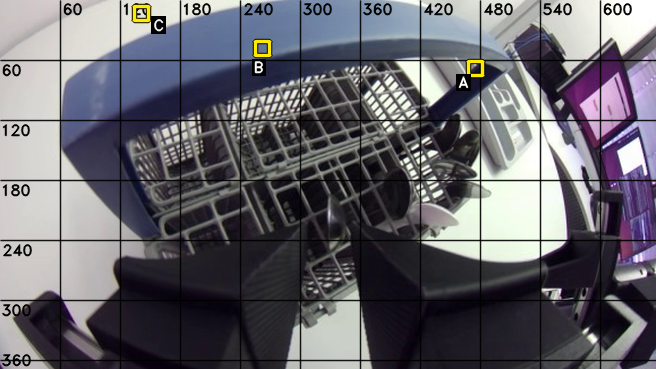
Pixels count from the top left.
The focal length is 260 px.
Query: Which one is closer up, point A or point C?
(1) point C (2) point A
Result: 2
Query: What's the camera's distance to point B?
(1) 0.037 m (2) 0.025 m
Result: 1
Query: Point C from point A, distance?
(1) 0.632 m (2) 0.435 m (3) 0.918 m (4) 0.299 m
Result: 2
